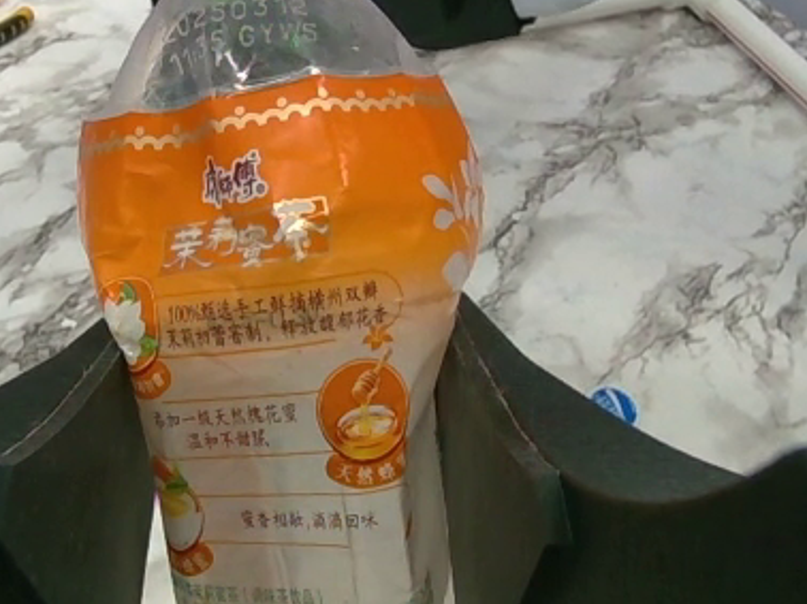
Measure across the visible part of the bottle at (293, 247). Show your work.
Actual size ~ 5.3 cm
Endpoints: (86, 247), (475, 247)
Size in the image = 475 - 86 = 389 px
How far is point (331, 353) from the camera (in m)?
0.105
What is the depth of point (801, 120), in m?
0.635
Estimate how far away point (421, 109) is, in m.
0.115
